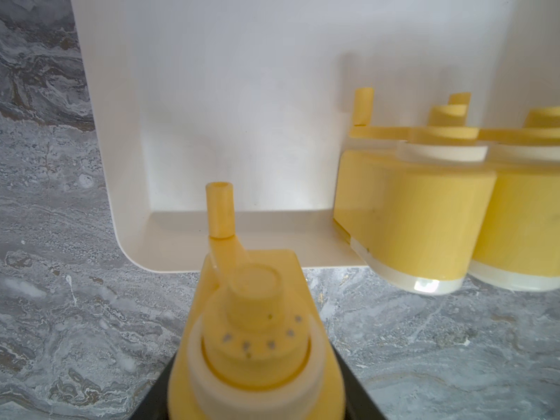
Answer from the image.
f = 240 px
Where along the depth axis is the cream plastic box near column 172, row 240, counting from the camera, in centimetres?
17.0
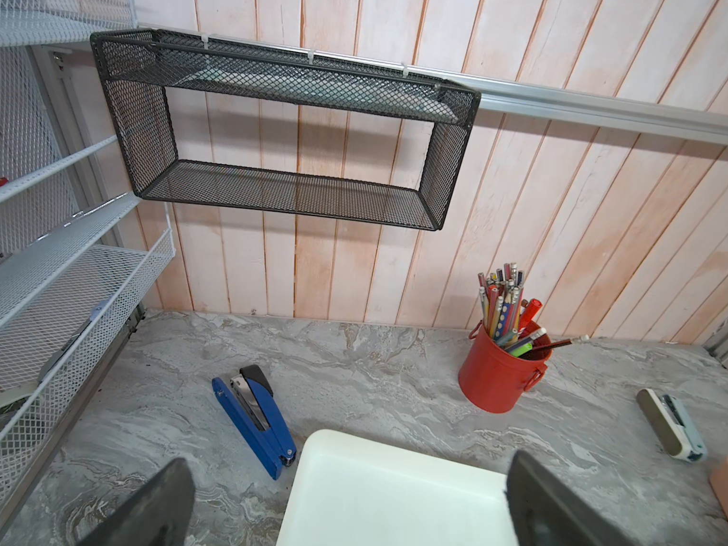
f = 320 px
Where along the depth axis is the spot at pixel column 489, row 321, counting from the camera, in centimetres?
43.8
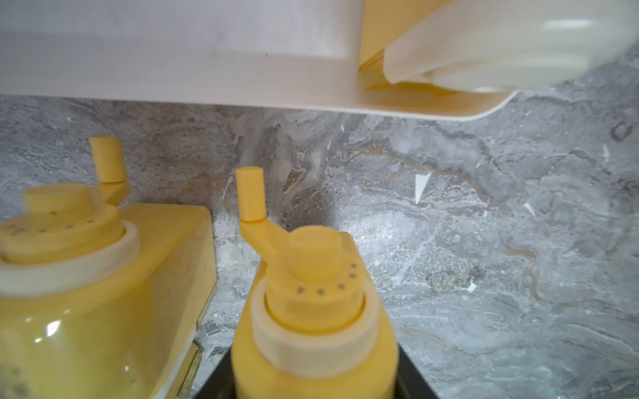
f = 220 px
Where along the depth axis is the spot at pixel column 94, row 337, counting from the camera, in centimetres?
6.5
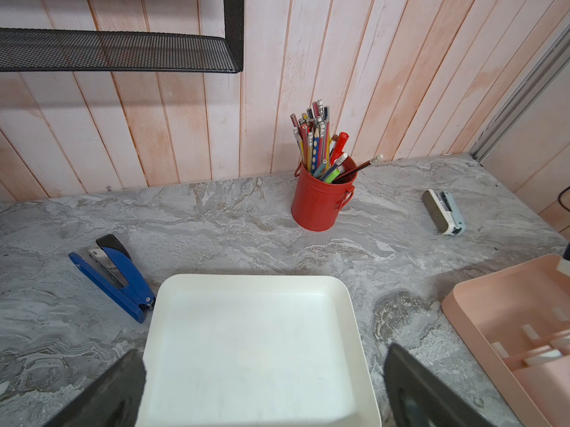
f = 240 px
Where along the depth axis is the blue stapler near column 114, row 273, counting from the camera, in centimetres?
33.4
